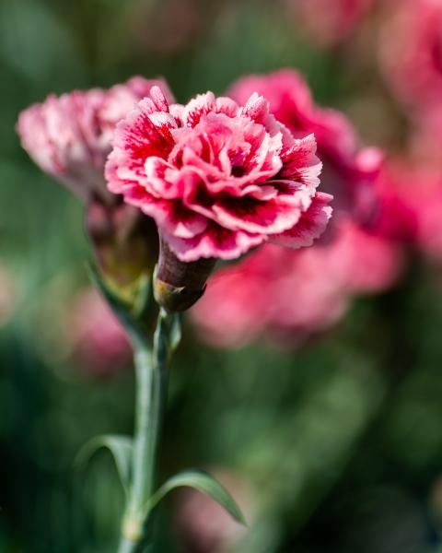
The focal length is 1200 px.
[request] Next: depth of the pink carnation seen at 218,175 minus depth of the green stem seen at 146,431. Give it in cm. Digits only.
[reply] -3.9
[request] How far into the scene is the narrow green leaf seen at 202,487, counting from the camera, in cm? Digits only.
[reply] 27.1
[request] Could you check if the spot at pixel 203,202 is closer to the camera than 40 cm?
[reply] yes
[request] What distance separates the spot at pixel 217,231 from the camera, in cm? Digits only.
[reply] 23.7
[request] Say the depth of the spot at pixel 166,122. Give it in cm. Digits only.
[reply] 24.1
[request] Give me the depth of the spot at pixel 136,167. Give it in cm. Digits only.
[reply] 23.9
